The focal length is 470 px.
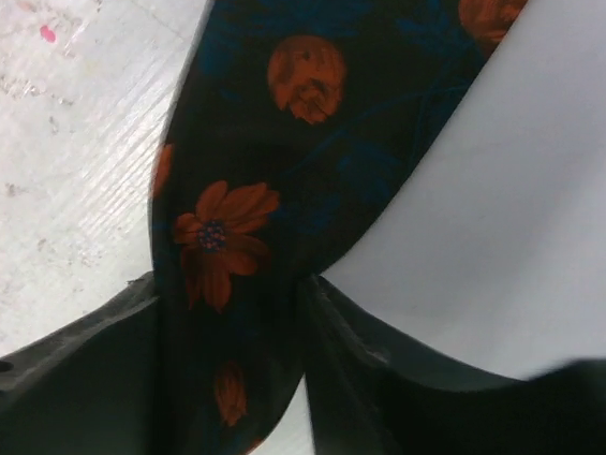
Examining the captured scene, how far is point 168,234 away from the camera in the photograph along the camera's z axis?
0.135 m

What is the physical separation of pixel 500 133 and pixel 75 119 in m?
0.126

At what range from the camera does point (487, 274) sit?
0.151 m

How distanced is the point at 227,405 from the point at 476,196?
97 mm

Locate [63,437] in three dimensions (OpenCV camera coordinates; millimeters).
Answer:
(-31, 28, 58)

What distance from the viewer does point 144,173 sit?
0.469 ft

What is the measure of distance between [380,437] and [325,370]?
0.039 m

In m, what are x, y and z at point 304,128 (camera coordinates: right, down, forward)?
(0.000, -0.028, 0.135)

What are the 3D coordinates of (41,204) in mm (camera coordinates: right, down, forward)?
(-88, -8, 147)

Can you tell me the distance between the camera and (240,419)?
5.72 inches

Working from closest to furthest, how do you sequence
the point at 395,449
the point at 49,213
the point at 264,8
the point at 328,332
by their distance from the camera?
the point at 395,449 < the point at 328,332 < the point at 264,8 < the point at 49,213

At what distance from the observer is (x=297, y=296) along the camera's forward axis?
0.146m

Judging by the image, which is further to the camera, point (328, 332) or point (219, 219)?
point (219, 219)

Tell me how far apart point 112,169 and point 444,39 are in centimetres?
10.4

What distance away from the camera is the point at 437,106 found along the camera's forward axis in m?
0.134

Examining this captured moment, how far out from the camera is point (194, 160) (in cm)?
13.3

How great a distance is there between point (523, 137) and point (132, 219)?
0.393 ft

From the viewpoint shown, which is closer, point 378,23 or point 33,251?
point 378,23

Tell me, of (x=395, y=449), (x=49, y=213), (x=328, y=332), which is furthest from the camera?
(x=49, y=213)

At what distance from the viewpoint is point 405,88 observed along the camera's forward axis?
0.132 meters

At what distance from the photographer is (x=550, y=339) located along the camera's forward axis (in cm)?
15.7

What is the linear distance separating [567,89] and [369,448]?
0.111m
